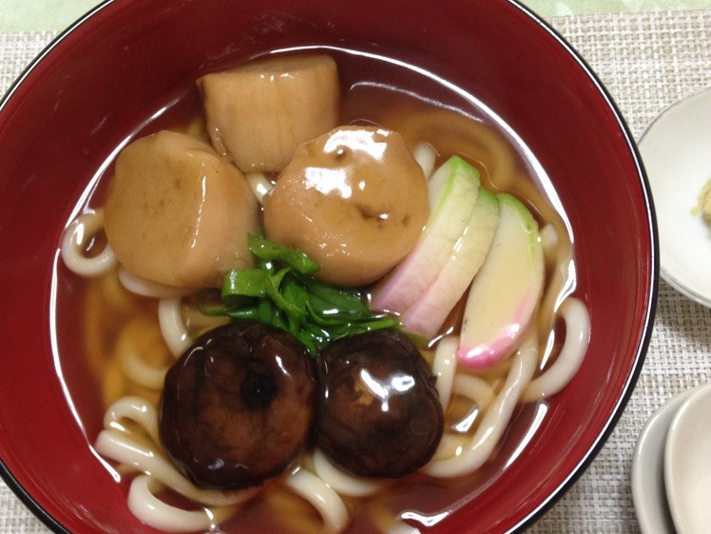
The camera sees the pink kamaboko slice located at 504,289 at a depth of 27 cm.
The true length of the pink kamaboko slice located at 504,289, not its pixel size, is 5 cm.
